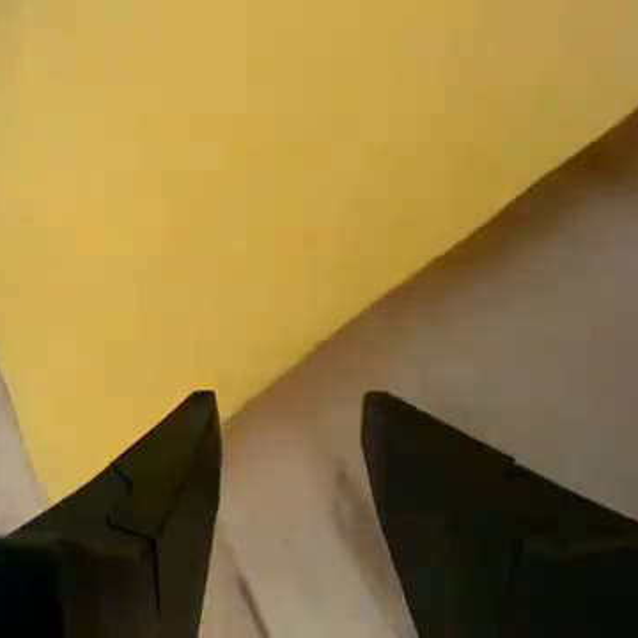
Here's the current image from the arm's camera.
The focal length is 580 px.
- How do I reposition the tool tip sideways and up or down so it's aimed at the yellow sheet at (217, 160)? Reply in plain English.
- Lining up the fingers on the yellow sheet means moving them 18 millimeters left and 43 millimeters up.
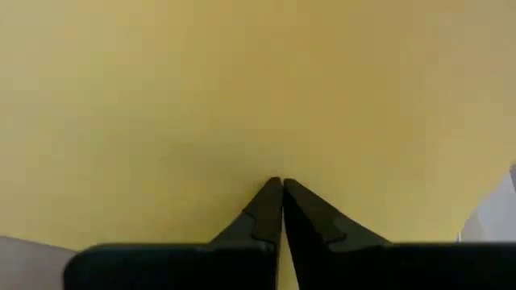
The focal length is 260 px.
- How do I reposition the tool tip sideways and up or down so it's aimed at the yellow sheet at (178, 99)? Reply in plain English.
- Lining up the fingers on the yellow sheet means moving them 40 millimeters left and 39 millimeters up.
